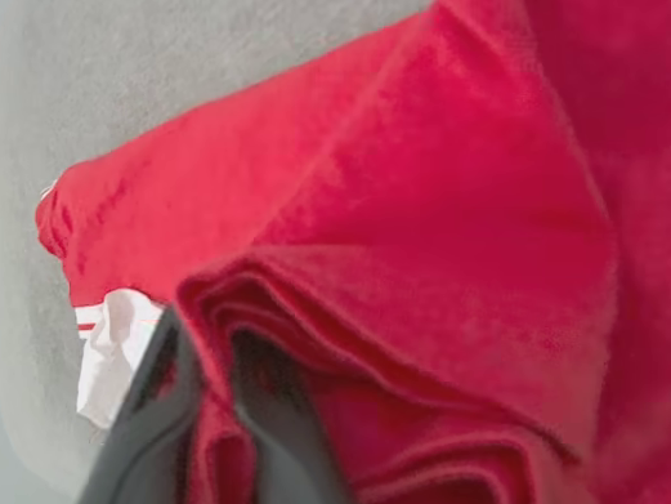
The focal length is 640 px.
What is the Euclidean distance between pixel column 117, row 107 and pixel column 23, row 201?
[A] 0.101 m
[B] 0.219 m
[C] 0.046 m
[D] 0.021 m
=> [B]
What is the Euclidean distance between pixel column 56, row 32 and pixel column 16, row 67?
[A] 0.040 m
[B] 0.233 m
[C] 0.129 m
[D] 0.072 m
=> [C]
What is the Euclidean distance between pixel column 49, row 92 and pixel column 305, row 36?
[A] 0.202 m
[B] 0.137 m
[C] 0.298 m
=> [C]
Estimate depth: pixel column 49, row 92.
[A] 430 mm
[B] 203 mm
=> [A]
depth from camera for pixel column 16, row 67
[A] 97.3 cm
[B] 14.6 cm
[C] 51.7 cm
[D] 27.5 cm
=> [C]
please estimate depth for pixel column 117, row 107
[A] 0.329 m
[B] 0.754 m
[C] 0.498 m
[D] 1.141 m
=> [A]
